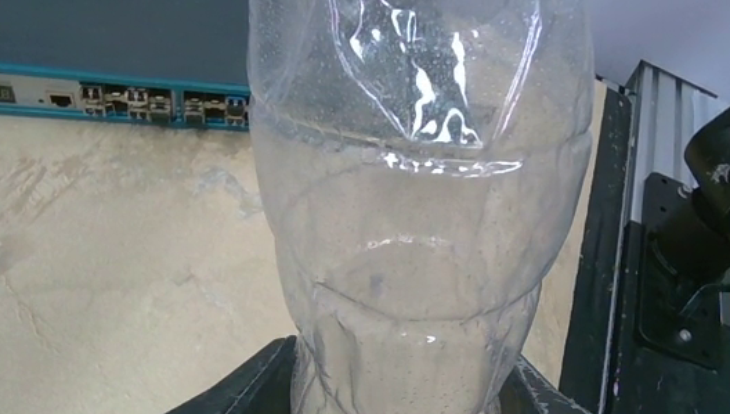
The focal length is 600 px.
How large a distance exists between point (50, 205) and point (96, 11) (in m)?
0.16

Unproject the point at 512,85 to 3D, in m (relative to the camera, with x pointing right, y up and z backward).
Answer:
(0.020, 0.017, -0.082)

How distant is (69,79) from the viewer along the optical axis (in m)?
0.43

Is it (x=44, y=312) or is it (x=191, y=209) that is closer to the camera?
(x=44, y=312)

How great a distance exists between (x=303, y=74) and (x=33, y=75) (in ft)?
1.32

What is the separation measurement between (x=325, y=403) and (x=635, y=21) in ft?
2.25

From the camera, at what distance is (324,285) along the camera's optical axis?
9.2 cm

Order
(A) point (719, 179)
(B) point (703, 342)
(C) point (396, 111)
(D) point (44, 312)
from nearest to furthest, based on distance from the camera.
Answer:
1. (C) point (396, 111)
2. (D) point (44, 312)
3. (A) point (719, 179)
4. (B) point (703, 342)

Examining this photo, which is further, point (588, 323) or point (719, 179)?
point (588, 323)

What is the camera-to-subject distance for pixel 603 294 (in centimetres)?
45.3

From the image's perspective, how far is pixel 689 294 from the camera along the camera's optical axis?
17.85 inches

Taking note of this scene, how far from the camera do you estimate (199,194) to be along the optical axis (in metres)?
0.44

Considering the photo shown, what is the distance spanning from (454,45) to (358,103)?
0.01 metres

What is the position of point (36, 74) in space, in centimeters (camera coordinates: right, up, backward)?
(-21.5, 8.6, -42.4)

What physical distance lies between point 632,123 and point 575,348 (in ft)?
1.02

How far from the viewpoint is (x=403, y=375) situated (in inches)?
3.63

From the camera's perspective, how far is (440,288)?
0.09 meters

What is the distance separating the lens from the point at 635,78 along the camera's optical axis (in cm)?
68.3

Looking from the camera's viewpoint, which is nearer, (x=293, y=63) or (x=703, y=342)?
(x=293, y=63)

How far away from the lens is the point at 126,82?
43.6 cm

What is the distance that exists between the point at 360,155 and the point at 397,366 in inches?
1.30

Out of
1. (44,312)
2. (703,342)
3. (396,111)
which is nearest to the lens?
(396,111)

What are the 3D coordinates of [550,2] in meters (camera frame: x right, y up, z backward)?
(0.027, 0.029, -0.086)
